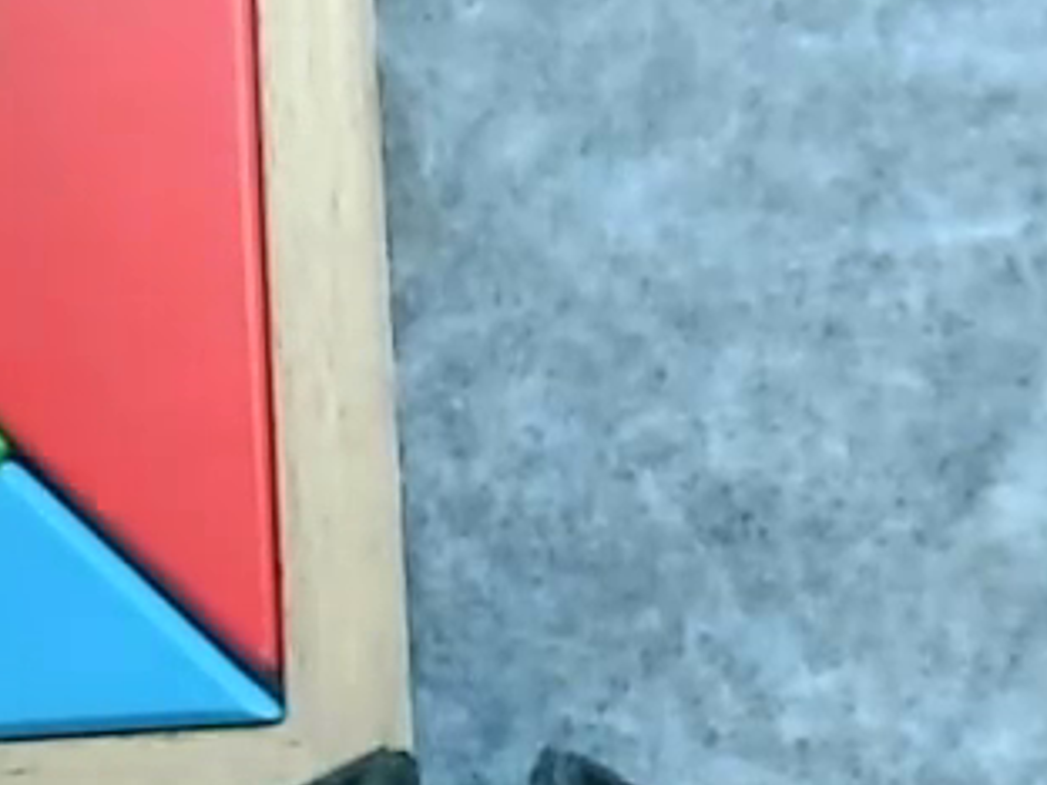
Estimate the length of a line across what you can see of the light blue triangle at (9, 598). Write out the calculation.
Physical span ≈ 2.4 cm
Endpoints: (2, 464), (17, 732)
Apparent span = sqrt((17 - 2)^2 + (732 - 464)^2) = 268 px
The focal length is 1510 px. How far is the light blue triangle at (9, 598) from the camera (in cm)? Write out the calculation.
Depth = focal length * physical span / apparent span = 1510 * 2.4 / 268 = 13.5 cm
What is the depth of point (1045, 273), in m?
0.140
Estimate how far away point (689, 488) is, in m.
0.142
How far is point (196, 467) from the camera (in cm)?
13.6
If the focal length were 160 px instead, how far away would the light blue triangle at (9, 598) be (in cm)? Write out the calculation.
Depth = focal length * physical span / apparent span = 160 * 2.4 / 268 = 1.4 cm
